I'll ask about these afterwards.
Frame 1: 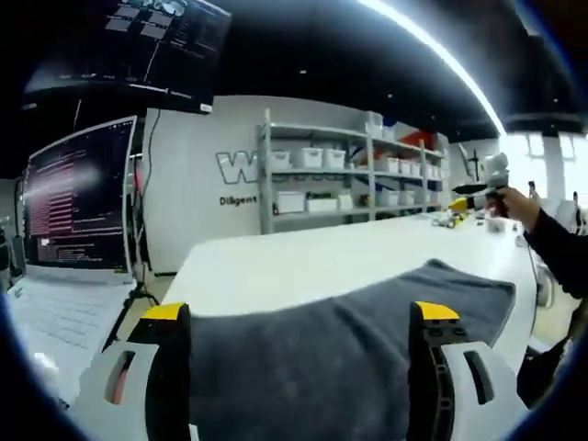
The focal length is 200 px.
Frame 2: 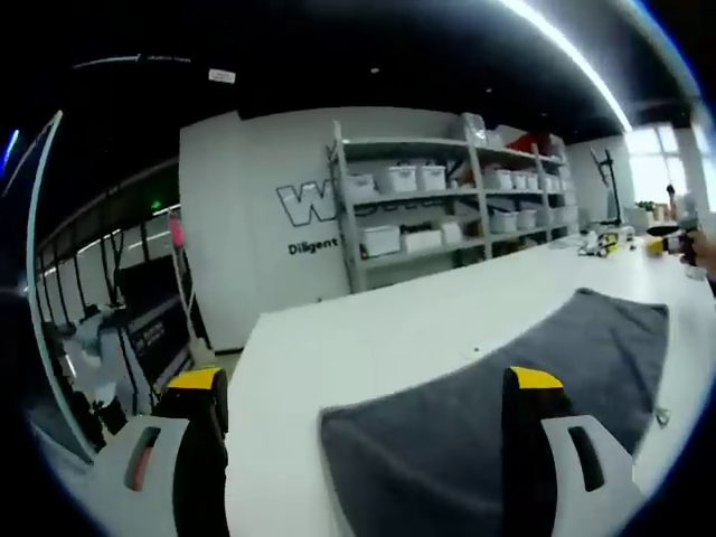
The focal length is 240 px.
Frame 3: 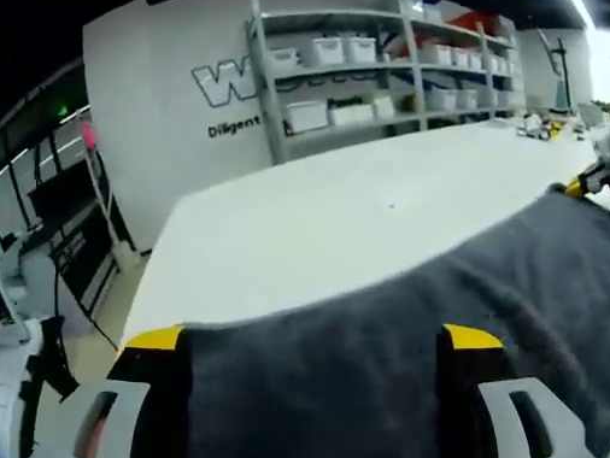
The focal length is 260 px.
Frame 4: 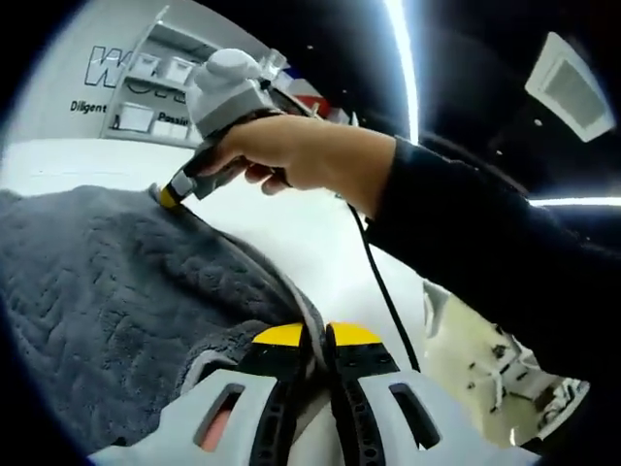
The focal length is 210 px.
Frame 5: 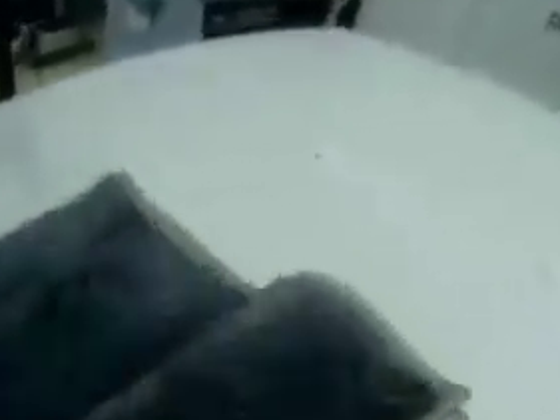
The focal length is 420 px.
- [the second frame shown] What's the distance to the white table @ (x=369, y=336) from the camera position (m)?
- 0.55 m.
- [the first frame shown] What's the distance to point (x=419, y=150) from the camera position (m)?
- 3.05 m.
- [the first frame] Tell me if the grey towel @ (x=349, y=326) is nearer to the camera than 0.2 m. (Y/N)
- N.
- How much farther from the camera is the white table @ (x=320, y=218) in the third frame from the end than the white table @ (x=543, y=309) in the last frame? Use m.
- 0.22 m.
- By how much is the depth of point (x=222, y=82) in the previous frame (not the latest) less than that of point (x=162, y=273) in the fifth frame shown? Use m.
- 0.12 m.
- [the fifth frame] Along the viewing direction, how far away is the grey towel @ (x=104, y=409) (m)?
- 0.16 m.
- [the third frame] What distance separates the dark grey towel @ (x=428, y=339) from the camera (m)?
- 0.20 m.
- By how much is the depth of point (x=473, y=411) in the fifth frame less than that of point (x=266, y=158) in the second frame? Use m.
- 2.06 m.
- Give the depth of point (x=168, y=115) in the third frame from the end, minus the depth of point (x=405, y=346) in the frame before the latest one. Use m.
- 1.84 m.
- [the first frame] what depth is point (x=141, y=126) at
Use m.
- 1.97 m.
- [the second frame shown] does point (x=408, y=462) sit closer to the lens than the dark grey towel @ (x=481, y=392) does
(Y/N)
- Y.
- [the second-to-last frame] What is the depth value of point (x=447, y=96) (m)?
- 2.24 m.
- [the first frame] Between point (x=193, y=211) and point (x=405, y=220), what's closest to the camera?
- Point (x=405, y=220).
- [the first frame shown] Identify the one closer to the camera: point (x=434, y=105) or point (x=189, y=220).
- Point (x=189, y=220).
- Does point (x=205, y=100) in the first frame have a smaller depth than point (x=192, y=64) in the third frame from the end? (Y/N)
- Y.
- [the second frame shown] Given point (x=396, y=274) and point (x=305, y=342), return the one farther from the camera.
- Point (x=396, y=274).
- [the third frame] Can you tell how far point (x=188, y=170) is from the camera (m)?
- 2.28 m.
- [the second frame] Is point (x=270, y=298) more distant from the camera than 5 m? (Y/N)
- N.
